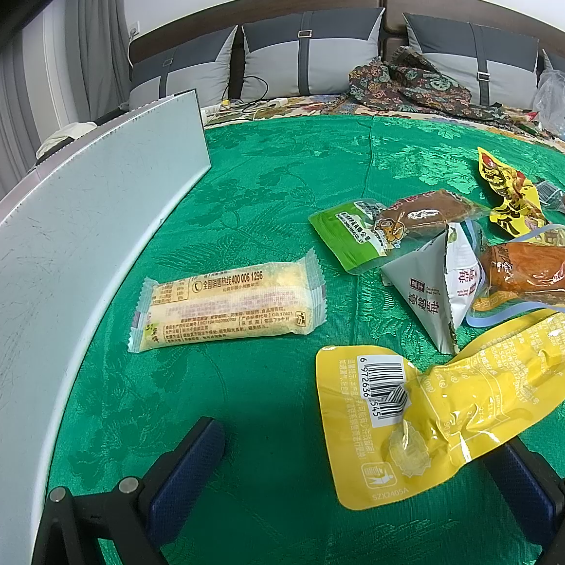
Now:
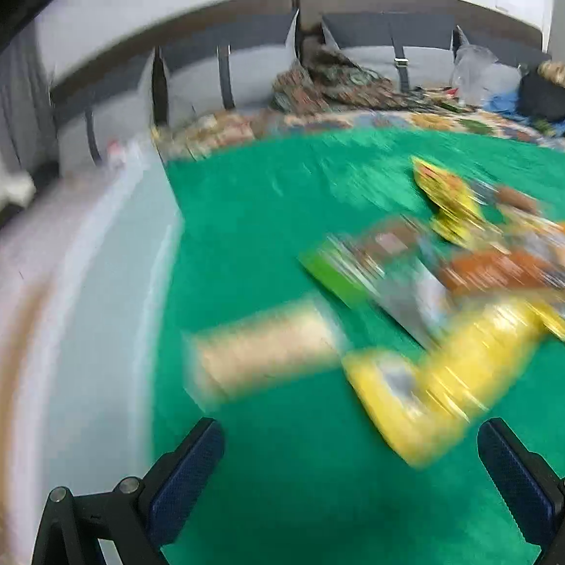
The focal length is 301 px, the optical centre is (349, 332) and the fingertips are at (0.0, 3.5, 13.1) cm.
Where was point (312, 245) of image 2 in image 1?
[333, 207]
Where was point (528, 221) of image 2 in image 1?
out of view
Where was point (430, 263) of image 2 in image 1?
[472, 242]
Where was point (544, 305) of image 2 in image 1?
out of view
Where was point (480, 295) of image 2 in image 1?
[532, 296]
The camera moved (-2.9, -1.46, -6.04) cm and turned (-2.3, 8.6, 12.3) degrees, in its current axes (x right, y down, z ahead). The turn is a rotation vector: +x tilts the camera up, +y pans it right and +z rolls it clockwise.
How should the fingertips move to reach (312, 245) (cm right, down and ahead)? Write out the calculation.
Same point in image 1: (333, 207)
Lens distortion: small
Without the rotation = (333, 207) rotated by (2.3, -8.6, -12.3) degrees = (258, 201)
Shift in x = 258 - 312 = -54 px
Pixels from centre = 258 - 349 = -91 px
Depth = (focal length * move right - pixels from centre * move ahead) / shift = (301 * (-2.9) - (-91) * (-6.04)) / (-54) = (-872.9 - 549.64) / (-54) = -1422.54 / (-54) = 26.3 cm
Right of the camera ~ -3.3 cm
Down from the camera ~ -7.9 cm
From the fingertips = (right, down, depth) - fingertips = (-3.3, -7.9, 26.3) - (0.0, 3.5, 13.1) = (-3.3, -11.4, 13.2) cm
Between the fingers? no
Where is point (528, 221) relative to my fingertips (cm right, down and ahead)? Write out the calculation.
Same point in image 1: out of view, so can't triangulate
Depth by eye ~ 24.2 cm
Right of the camera ~ 17.6 cm
Down from the camera ~ -10.9 cm
From the fingertips = (right, down, depth) - fingertips = (17.6, -10.9, 24.2) - (0.0, 3.5, 13.1) = (17.6, -14.4, 11.1) cm
Between the fingers? no
